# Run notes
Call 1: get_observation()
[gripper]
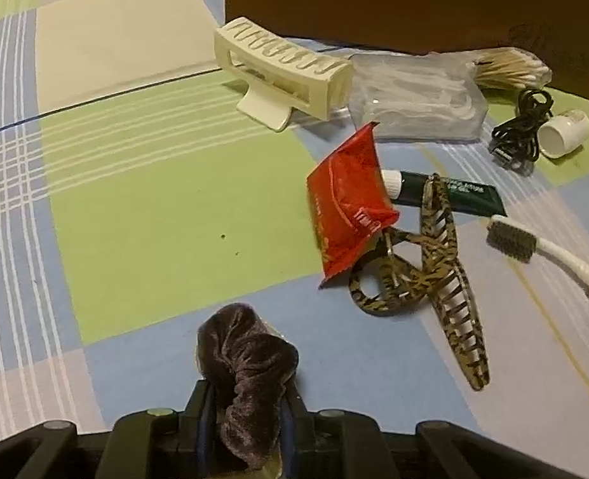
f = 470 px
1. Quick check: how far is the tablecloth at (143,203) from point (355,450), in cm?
18.9 cm.
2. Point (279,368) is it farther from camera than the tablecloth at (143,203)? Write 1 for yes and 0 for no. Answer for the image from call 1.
0
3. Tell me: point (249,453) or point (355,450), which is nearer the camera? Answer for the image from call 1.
Point (355,450).
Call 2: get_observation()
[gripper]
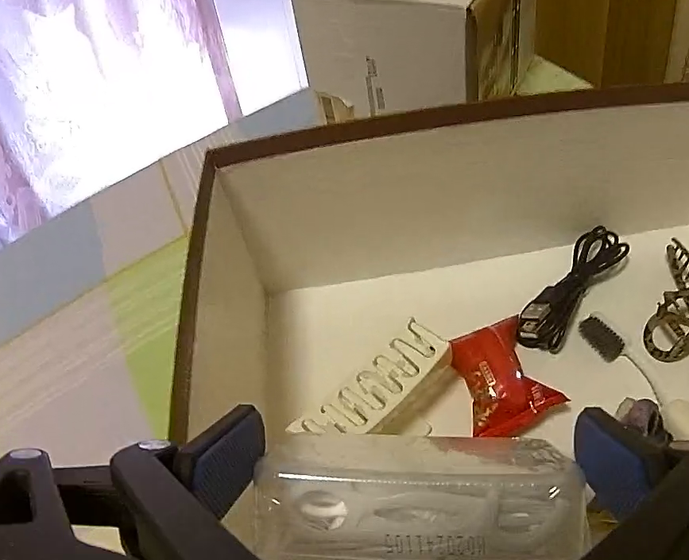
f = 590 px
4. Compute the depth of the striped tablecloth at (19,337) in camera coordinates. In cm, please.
39.1 cm.
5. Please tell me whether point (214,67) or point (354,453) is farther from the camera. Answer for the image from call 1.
Point (214,67).
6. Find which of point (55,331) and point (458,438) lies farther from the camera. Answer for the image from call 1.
Point (55,331).
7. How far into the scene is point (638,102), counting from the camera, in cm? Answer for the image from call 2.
28.0 cm.
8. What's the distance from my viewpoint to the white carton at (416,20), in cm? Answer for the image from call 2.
34.8 cm.
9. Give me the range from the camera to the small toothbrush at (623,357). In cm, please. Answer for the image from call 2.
30.3 cm.
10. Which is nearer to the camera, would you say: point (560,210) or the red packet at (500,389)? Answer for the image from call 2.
The red packet at (500,389).
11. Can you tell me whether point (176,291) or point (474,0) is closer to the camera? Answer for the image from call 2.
Point (474,0).
